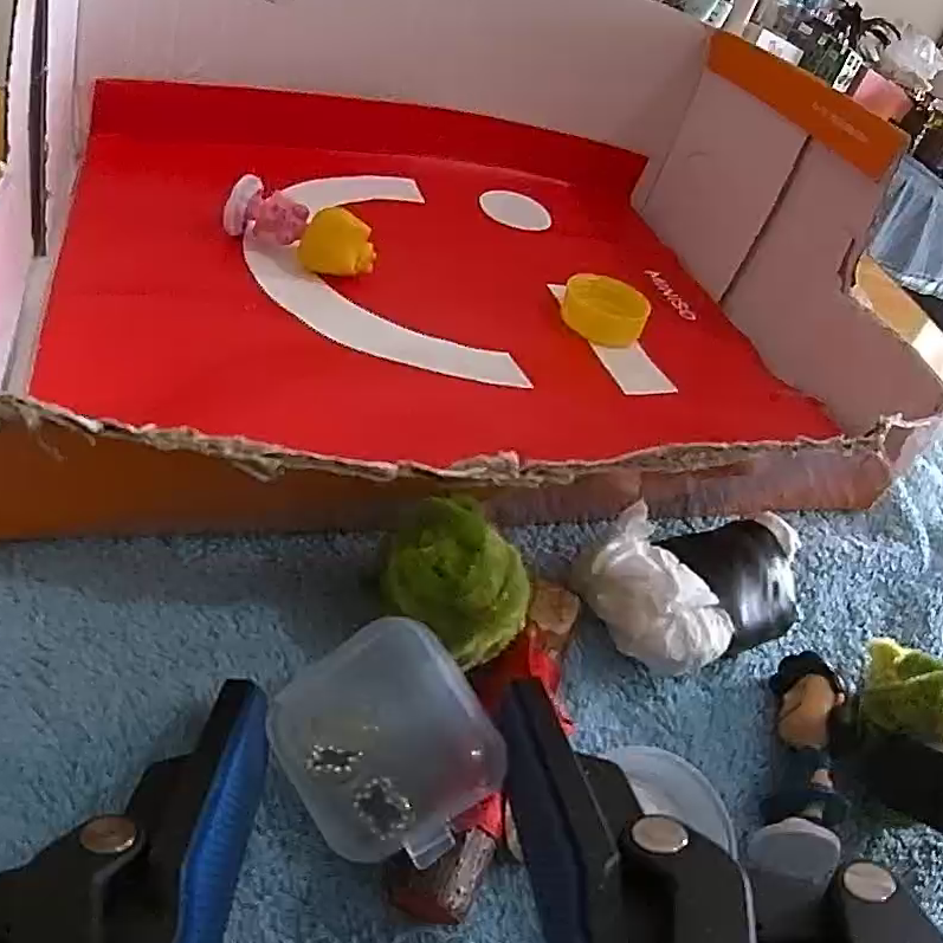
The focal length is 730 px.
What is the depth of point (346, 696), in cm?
11.4
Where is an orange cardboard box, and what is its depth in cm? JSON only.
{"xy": [168, 489], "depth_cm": 12.4}
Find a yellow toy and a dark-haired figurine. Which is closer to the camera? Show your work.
Yellow toy: pixel (340, 243), depth ≈ 21.2 cm
Dark-haired figurine: pixel (807, 725), depth ≈ 14.2 cm
Compare the depths: 14.2 < 21.2
Closer to the camera: dark-haired figurine
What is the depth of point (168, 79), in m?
0.241
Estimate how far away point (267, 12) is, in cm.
23.2
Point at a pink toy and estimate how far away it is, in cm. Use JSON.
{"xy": [263, 211], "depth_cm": 21.4}
